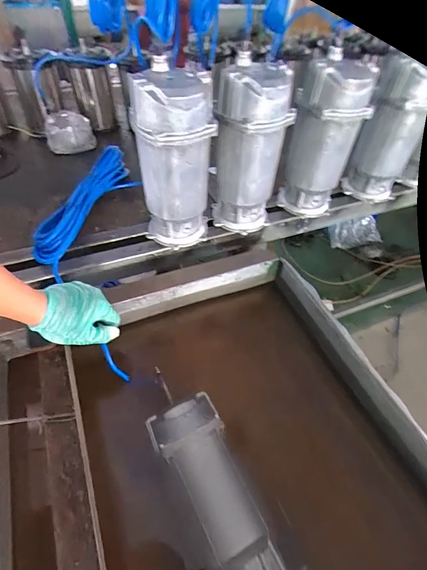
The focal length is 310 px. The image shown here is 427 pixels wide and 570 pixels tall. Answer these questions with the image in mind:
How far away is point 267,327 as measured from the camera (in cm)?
77.6

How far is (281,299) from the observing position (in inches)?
29.21

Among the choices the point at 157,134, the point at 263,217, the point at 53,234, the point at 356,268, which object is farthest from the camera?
the point at 356,268

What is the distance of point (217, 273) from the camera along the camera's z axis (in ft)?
2.091

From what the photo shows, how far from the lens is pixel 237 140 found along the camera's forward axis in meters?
0.563

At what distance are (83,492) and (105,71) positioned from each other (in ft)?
3.448

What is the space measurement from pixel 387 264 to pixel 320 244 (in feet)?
1.253

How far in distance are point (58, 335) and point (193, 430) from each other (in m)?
0.260

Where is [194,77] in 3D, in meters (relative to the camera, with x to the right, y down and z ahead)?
(-0.029, -0.318, 0.483)

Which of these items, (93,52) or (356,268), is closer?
(93,52)

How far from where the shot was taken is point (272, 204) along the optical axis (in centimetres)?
80.9

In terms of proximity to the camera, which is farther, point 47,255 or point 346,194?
point 346,194

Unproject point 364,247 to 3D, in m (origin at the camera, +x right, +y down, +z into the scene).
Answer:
(0.916, -0.229, 1.916)

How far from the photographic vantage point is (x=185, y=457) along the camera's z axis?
1.619ft

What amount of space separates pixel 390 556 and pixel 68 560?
44.7 cm

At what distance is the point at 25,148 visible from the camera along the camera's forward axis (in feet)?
3.128

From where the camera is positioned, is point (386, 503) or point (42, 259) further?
point (42, 259)

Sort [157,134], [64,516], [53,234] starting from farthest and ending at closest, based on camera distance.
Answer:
1. [53,234]
2. [157,134]
3. [64,516]

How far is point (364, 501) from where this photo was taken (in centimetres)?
52.9

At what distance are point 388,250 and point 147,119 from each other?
68.16 inches

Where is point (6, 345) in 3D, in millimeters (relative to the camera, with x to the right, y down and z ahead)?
(-355, 104, 539)

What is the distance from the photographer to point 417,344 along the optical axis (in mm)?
1531

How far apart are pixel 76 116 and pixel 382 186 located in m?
0.886
